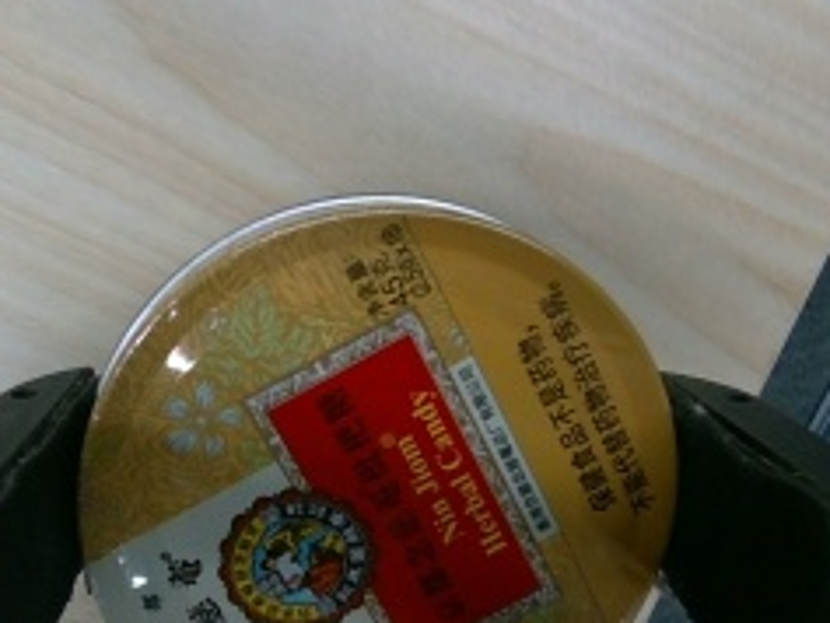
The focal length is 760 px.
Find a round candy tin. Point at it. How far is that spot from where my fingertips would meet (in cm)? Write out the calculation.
Where the fingertips would meet: at (363, 414), depth ~ 11.2 cm
Round candy tin: at (379, 453), depth ~ 7.5 cm
Ahead = object depth - fingertip depth = 7.5 - 11.2 = -3.7 cm
Right of the fingertips ~ -0.1 cm
Down from the fingertips ~ 0.2 cm
Distance = sqrt(ahead**2 + right**2 + down**2) = sqrt((-3.7)**2 + (-0.1)**2 + 0.2**2) = 3.7 cm
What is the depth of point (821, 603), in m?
0.064
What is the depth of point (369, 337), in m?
0.073
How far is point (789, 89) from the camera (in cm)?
12.3
